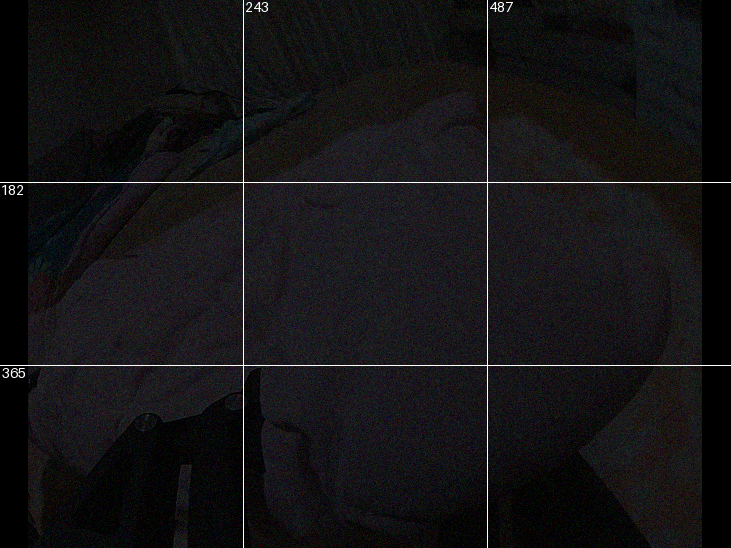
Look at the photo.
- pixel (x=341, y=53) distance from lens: 2.0 metres.
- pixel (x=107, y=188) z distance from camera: 0.9 metres.
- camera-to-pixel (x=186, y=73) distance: 1.8 metres.
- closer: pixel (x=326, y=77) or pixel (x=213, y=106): Pixel (x=213, y=106).
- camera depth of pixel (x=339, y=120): 0.7 metres.
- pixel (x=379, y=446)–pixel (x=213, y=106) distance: 2.4 metres.
